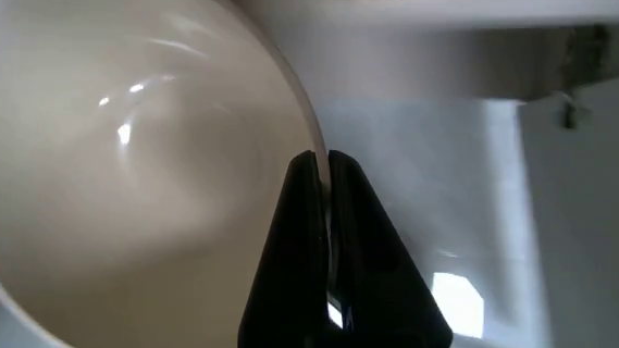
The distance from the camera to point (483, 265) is 58.9 cm.
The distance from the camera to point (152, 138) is 18.1 cm.
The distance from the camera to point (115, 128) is 17.6 cm.
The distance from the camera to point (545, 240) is 42.1 cm.
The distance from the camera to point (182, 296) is 16.6 cm.
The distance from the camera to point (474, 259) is 59.0 cm.
